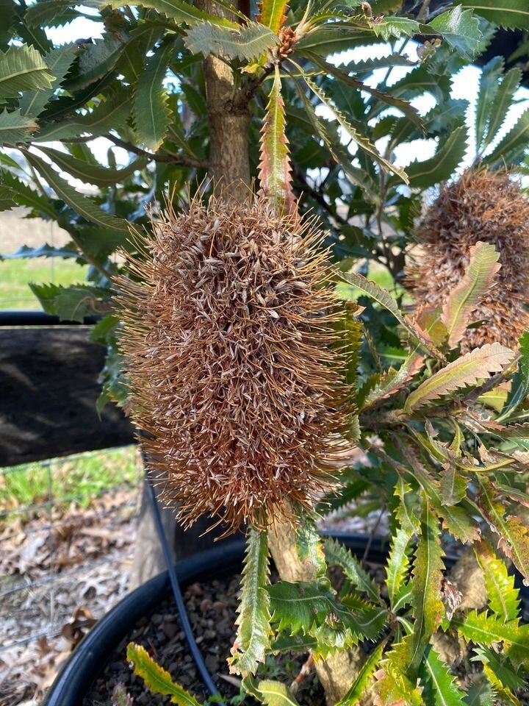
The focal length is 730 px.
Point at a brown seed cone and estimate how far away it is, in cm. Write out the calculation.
Location: (234, 360)
Endpoints: (220, 201), (252, 522)
Apparent size = sqrt((252 - 220)**2 + (522 - 201)**2) = 323 px
Real size ~ 14.0 cm
Distance from the camera = focal length * real size / apparent size = 730 * 14.0 / 323 = 31.6 cm
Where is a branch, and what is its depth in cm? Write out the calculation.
Location: (157, 157)
Endpoints: (105, 136), (206, 167)
Apparent size = sqrt((206 - 105)**2 + (167 - 136)**2) = 106 px
Real size ~ 5.6 cm
Distance from the camera = focal length * real size / apparent size = 730 * 5.6 / 106 = 38.6 cm
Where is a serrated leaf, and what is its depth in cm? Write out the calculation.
Location: (253, 607)
Endpoints: (245, 675), (258, 532)
Apparent size = sqrt((258 - 245)**2 + (675 - 532)**2) = 144 px
Real size ~ 6.7 cm
Distance from the camera = focal length * real size / apparent size = 730 * 6.7 / 144 = 34.0 cm
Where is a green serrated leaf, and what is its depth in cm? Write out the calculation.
Location: (276, 151)
Endpoints: (276, 66), (279, 209)
Apparent size = sqrt((279 - 276)**2 + (209 - 66)**2) = 143 px
Real size ~ 6.2 cm
Distance from the camera = focal length * real size / apparent size = 730 * 6.2 / 143 = 31.7 cm
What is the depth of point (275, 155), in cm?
31.6
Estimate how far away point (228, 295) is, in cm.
30.7
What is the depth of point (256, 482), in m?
0.32
